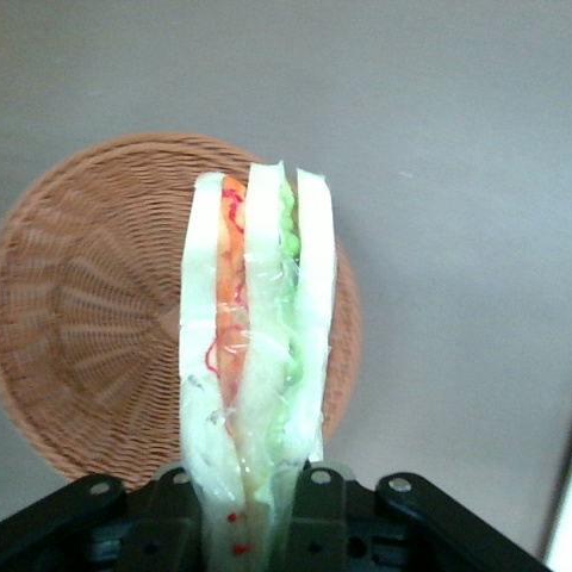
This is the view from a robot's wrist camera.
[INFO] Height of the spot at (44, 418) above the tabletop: 45 mm
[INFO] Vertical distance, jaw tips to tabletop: 235 mm
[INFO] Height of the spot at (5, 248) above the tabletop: 54 mm
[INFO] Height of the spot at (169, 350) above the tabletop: 15 mm
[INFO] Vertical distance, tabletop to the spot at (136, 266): 15 mm
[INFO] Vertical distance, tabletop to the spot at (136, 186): 23 mm
